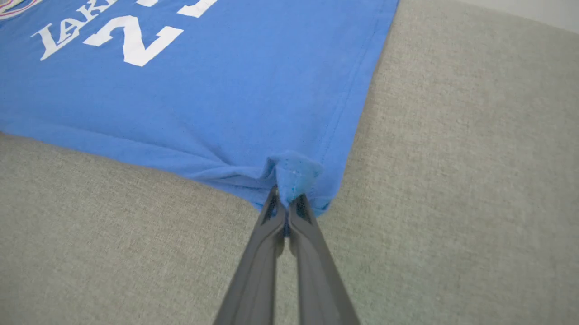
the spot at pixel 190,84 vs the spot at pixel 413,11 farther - the spot at pixel 413,11
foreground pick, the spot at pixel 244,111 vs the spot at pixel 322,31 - the spot at pixel 244,111
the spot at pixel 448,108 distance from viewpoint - 17.0cm
